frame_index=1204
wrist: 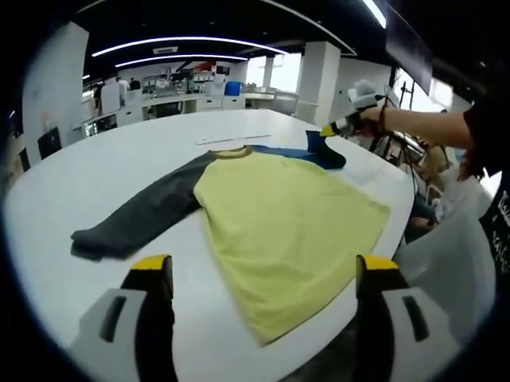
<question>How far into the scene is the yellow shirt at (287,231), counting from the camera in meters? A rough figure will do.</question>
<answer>About 0.26 meters</answer>
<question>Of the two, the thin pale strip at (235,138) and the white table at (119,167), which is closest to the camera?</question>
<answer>The white table</answer>
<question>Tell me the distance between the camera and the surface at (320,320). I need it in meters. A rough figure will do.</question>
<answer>About 0.14 meters</answer>
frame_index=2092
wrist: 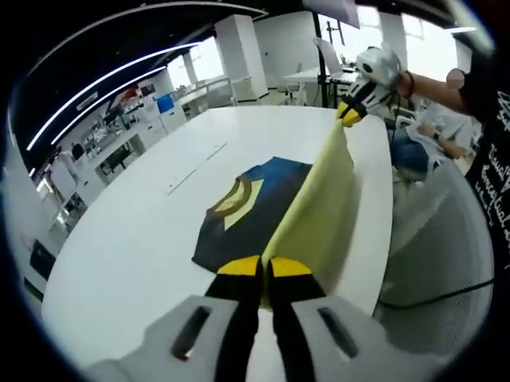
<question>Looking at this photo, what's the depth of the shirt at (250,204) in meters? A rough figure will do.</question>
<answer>About 0.37 meters</answer>
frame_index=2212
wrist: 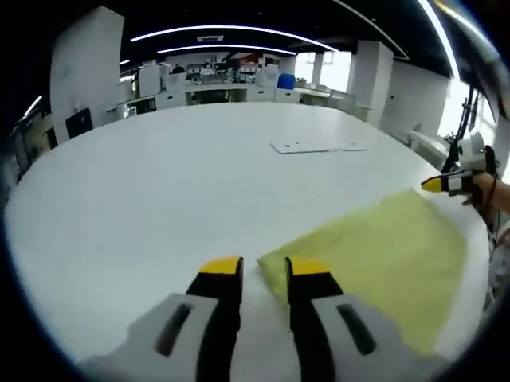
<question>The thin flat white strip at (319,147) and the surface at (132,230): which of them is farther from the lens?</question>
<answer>The thin flat white strip at (319,147)</answer>
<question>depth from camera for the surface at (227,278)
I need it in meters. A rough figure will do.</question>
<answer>About 0.08 meters</answer>
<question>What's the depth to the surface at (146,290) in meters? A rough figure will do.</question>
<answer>About 0.10 meters</answer>
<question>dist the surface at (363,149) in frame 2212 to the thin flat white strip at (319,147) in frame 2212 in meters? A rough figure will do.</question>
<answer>About 0.17 meters</answer>
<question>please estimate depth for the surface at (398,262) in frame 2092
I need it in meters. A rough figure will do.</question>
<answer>About 0.22 meters</answer>
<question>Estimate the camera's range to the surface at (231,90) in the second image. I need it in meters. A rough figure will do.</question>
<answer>About 2.42 meters</answer>
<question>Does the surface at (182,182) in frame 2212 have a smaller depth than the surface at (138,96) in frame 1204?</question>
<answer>Yes</answer>
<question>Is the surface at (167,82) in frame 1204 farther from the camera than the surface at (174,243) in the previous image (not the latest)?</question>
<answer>Yes</answer>
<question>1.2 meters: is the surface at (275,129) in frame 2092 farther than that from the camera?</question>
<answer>No</answer>
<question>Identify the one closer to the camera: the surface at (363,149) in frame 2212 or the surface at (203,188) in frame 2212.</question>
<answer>The surface at (203,188) in frame 2212</answer>
